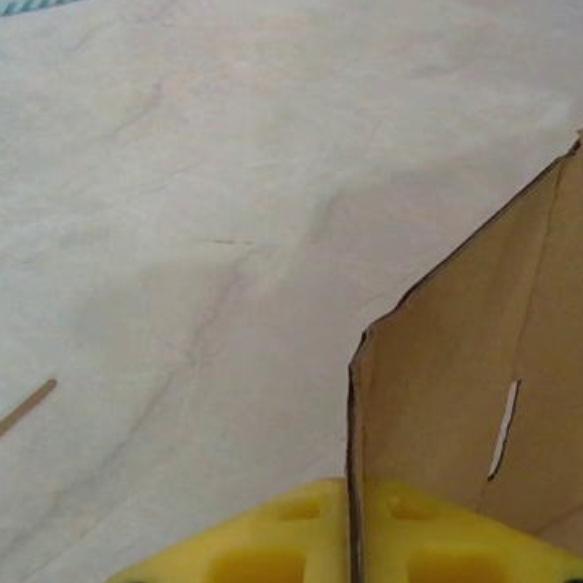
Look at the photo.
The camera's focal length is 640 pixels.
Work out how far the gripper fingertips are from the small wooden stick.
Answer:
Approximately 20 cm
